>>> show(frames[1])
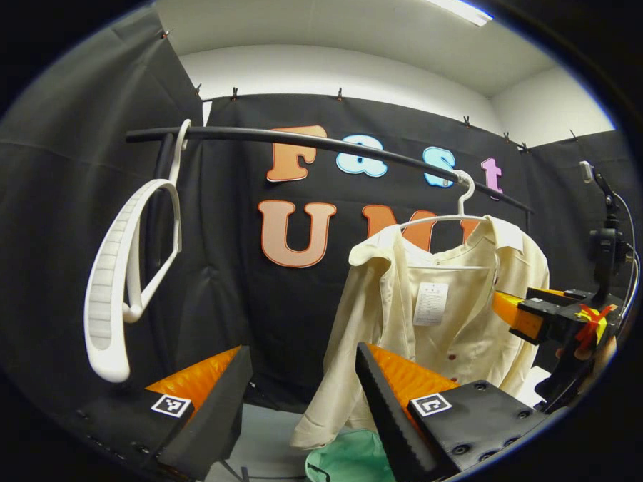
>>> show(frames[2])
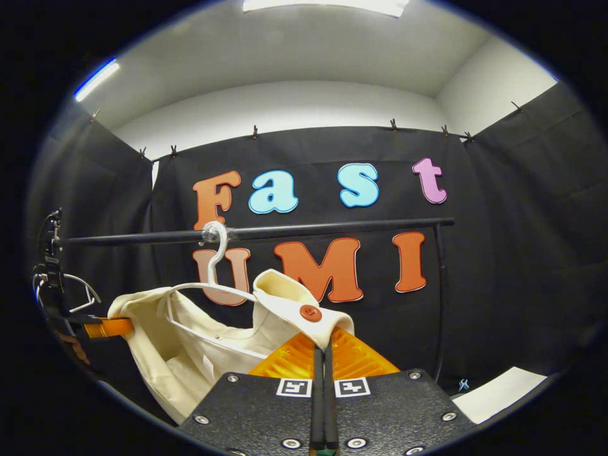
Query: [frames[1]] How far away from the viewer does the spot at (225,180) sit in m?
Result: It's roughly 1.025 m from the lens.
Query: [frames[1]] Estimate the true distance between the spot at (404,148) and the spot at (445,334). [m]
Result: Close to 1.026 m.
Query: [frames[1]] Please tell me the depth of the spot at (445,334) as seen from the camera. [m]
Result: 0.372 m or so.
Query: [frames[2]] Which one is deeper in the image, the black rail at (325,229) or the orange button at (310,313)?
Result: The black rail is farther.
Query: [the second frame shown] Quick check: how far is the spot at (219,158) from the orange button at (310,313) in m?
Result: Around 1.206 m.
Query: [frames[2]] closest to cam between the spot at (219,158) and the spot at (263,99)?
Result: That would be the spot at (219,158).
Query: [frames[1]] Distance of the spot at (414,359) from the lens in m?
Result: Its depth is about 0.387 m.
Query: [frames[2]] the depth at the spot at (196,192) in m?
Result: Roughly 1.030 m from the viewpoint.
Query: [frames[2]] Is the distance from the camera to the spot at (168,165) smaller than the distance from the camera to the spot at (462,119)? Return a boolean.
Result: True
